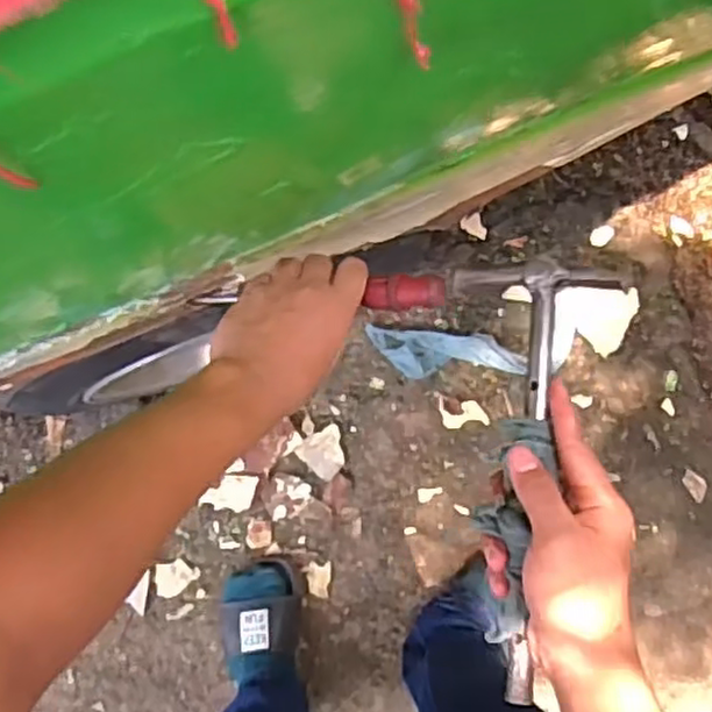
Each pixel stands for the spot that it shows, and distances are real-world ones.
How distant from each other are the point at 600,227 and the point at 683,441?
0.320 metres

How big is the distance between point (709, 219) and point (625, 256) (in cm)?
13.3

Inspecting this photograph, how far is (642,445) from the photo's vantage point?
1117 millimetres

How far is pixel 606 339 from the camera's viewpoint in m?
1.119

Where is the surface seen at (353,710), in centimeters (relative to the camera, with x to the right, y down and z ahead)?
(-0.4, 51.3, 117.8)

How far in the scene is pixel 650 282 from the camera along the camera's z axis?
1.111m

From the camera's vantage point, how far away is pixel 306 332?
0.509 meters

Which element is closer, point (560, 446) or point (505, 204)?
point (560, 446)

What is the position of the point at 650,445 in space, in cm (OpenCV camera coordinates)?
(41.0, 12.3, 111.5)

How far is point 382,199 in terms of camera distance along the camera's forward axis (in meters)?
0.555

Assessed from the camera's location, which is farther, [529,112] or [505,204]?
[505,204]

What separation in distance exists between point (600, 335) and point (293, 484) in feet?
1.613

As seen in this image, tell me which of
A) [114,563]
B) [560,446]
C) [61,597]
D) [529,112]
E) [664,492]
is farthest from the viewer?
[664,492]

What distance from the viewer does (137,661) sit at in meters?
1.216

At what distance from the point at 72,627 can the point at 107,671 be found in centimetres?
99.9

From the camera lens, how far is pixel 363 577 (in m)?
1.181

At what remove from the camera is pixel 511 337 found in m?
1.133

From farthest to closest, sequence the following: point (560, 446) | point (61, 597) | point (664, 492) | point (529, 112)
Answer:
1. point (664, 492)
2. point (529, 112)
3. point (560, 446)
4. point (61, 597)

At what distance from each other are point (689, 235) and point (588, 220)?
0.145 m

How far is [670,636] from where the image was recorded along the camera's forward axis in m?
1.117

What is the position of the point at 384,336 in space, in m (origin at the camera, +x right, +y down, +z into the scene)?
(0.041, -0.028, 1.150)

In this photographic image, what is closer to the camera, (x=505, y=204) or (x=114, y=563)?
(x=114, y=563)

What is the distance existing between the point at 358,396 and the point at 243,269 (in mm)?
615
